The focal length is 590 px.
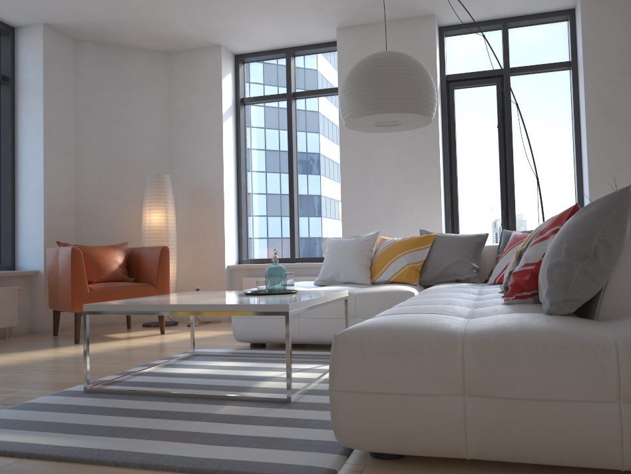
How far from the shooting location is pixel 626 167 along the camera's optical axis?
5.23 m

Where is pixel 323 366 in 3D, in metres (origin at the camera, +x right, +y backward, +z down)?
(0.04, -3.46, 0.76)

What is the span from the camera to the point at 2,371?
12.0 feet

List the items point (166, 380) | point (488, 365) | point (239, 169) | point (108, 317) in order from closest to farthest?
point (488, 365)
point (166, 380)
point (108, 317)
point (239, 169)

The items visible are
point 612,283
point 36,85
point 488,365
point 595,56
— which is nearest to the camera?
point 488,365

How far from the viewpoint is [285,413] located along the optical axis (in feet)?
7.97

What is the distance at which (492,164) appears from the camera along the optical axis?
19.7ft

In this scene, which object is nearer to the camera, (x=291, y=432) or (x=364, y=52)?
(x=291, y=432)

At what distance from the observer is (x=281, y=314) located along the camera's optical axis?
2.63 metres

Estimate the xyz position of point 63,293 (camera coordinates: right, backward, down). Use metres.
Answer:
(-2.09, -4.88, 0.47)

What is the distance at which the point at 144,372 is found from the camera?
11.2ft

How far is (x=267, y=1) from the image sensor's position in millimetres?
5382

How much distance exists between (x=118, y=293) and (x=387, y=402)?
147 inches

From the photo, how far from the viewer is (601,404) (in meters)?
1.62

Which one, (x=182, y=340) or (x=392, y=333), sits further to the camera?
(x=182, y=340)

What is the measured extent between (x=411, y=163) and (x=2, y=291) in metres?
3.94

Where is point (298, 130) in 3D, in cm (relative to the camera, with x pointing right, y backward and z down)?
(-19, -663, -120)

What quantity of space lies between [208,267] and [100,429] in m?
4.18

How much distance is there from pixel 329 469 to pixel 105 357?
276 centimetres

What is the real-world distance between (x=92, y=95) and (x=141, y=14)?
1.13m

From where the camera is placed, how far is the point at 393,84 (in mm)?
3341

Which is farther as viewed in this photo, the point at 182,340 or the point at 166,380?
the point at 182,340

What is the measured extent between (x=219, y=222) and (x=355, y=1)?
104 inches
